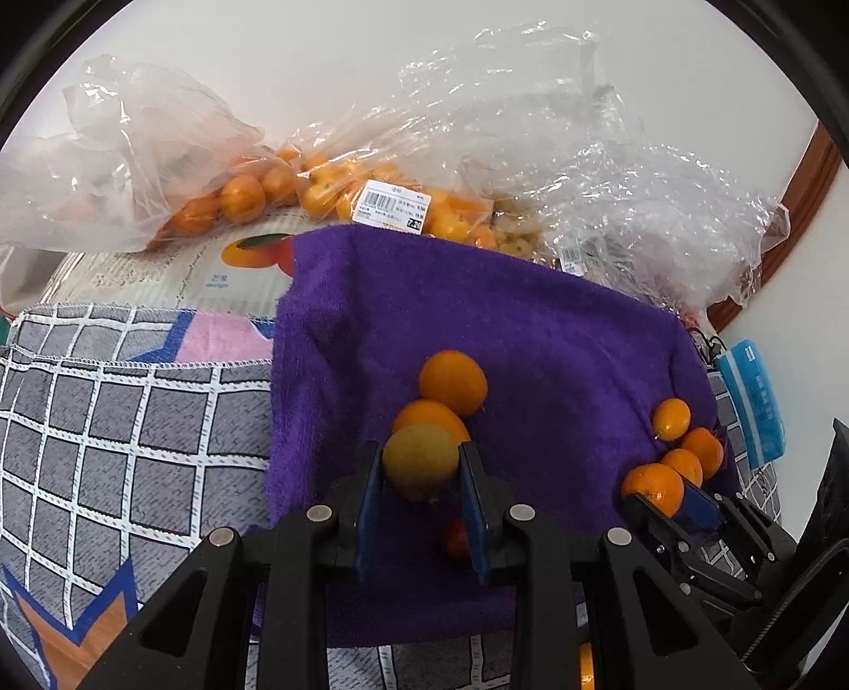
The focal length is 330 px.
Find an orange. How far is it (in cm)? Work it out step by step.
Pixel: (452, 379)
Opposite edges: (424, 365), (485, 397)
Apparent size = sqrt((485 - 424)**2 + (397 - 365)**2) = 69 px
Real size ~ 3.3 cm
Depth = focal length * real size / apparent size = 330 * 3.3 / 69 = 15.8 cm
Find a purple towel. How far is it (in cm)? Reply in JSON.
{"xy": [579, 362], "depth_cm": 22.0}
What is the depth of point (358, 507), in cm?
7.9
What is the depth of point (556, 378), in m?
0.205
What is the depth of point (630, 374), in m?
0.233
